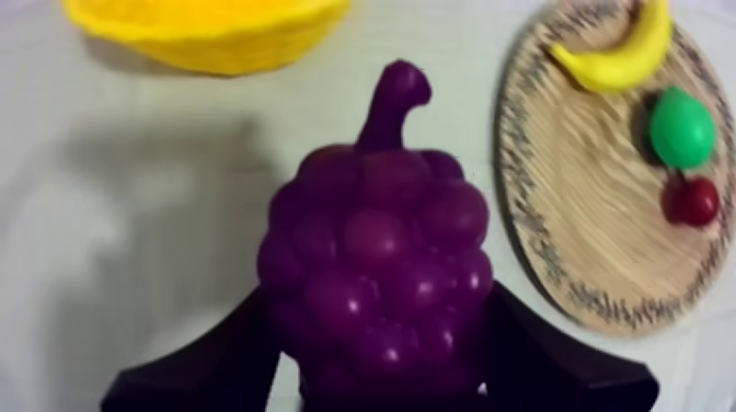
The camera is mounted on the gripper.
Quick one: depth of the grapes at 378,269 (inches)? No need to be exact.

4

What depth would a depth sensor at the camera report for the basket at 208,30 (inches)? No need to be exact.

7

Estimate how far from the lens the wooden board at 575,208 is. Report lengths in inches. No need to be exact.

13

